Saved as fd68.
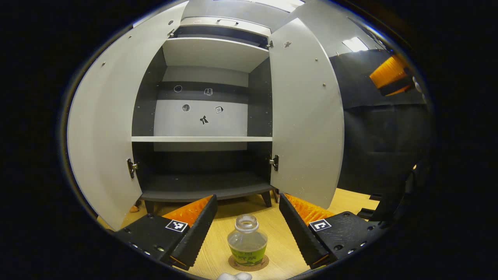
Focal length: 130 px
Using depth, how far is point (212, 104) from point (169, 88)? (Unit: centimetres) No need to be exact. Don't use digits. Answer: twenty-five centimetres
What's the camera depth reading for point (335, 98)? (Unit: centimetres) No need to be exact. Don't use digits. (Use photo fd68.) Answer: twenty-one centimetres
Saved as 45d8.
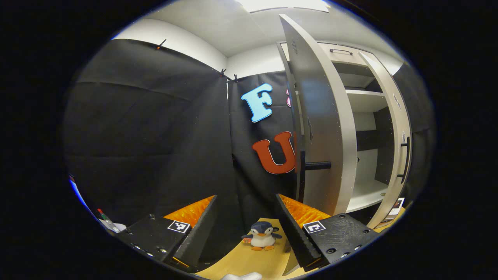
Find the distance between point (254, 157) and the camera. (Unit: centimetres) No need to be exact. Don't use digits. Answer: one hundred one centimetres
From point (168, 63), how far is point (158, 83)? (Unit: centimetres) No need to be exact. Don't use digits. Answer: sixteen centimetres
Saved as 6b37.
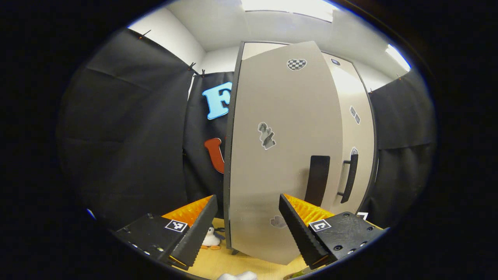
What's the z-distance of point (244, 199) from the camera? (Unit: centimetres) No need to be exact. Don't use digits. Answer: twenty-nine centimetres
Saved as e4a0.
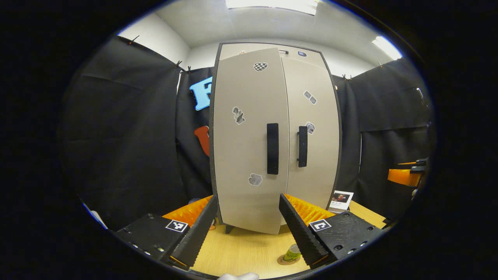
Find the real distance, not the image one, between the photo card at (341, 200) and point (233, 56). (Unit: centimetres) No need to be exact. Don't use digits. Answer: ninety-seven centimetres
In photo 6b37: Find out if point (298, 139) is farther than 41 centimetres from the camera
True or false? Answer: false
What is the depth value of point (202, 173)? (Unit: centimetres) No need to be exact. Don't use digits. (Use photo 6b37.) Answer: ninety-three centimetres
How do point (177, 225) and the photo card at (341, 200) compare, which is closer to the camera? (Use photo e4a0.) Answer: point (177, 225)
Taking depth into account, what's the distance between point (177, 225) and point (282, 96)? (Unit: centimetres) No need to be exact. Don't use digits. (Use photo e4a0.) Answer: thirty-eight centimetres
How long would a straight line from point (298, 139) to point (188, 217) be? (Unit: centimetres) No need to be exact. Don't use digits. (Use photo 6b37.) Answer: twenty-three centimetres
